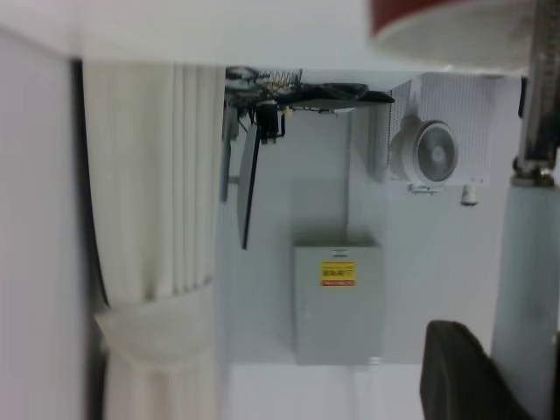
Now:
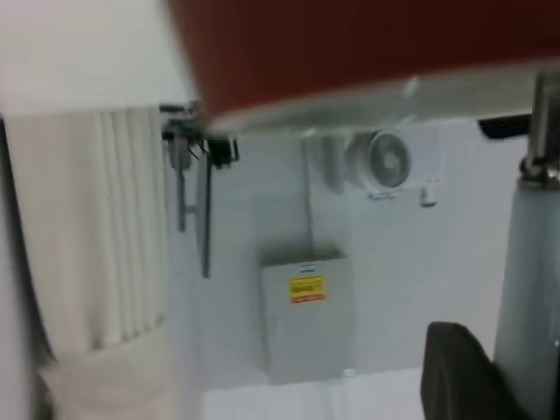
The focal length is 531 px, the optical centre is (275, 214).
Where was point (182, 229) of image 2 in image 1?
[224, 199]
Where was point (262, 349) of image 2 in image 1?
[287, 328]
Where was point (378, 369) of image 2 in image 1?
[400, 361]
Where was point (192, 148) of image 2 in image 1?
[242, 119]
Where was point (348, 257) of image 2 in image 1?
[382, 247]
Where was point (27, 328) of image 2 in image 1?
[86, 273]
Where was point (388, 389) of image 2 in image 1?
[407, 382]
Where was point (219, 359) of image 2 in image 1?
[243, 332]
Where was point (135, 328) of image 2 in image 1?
[185, 284]
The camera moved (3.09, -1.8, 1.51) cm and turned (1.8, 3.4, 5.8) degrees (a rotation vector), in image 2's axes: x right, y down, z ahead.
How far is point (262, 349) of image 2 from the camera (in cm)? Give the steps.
In image 1: (287, 328)
Lens distortion: small
Without the rotation = (287, 328) rotated by (-1.8, -3.4, -5.8) degrees = (268, 345)
Shift in x = 268 - 262 = 6 px, too small to triangulate
Estimated depth ≈ 325.0 cm
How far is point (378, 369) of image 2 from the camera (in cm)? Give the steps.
In image 1: (400, 361)
Lens distortion: small
Without the rotation = (400, 361) rotated by (-1.8, -3.4, -5.8) degrees = (383, 365)
Shift in x = 383 - 378 = 5 px, too small to triangulate
Estimated depth ≈ 331.3 cm
